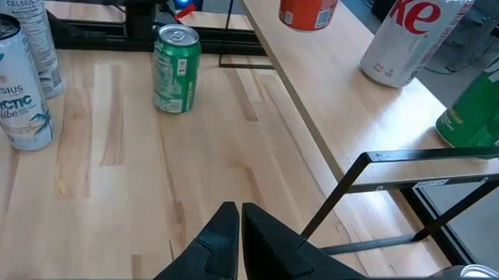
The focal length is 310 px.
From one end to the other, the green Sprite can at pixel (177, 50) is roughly 125 mm.
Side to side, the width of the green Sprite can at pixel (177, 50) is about 59 mm.
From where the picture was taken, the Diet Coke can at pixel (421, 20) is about 308 mm away.
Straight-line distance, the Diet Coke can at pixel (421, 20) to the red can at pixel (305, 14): 117 mm.
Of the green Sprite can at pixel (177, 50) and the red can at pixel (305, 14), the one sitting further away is the green Sprite can.
